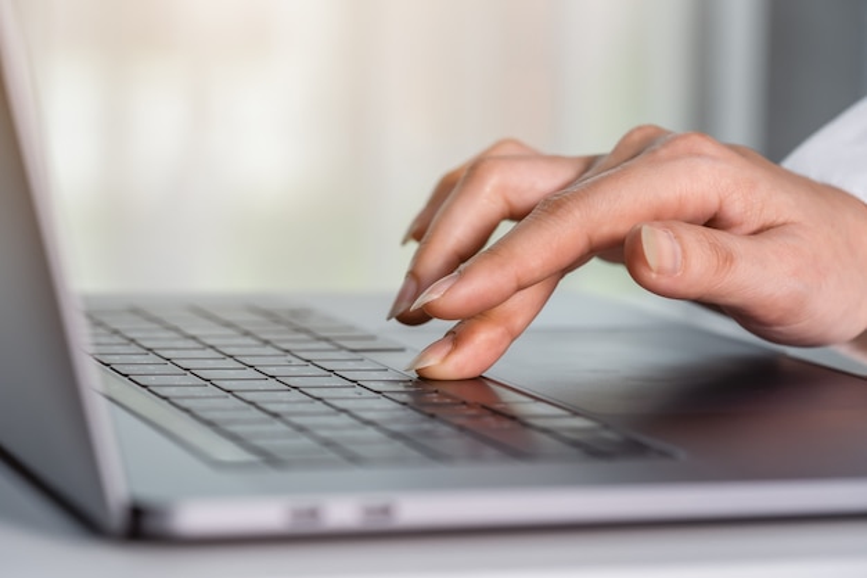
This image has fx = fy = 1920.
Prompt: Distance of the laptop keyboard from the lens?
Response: 21.1 inches

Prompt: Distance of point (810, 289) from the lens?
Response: 25.2 inches

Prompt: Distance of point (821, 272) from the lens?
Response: 25.4 inches

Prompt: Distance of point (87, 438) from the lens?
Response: 16.3 inches

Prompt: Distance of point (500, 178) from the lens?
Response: 28.6 inches

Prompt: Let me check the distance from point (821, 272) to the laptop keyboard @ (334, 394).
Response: 7.7 inches

